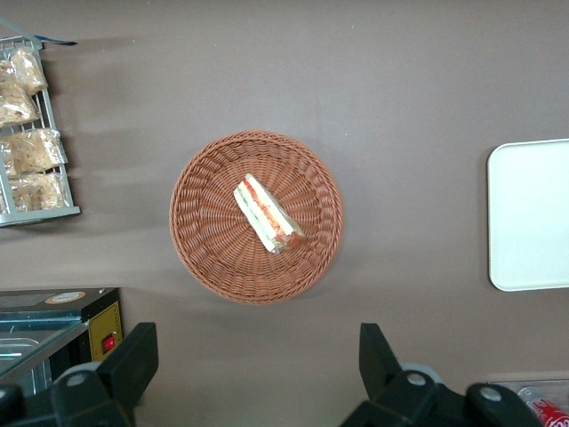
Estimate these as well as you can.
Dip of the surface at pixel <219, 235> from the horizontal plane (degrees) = 2°
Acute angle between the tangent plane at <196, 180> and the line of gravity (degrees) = 37°
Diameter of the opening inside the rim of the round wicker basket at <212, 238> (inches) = 11 inches
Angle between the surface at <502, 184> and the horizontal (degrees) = 0°
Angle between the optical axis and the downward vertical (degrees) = 6°
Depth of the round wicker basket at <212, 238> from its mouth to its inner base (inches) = 2 inches
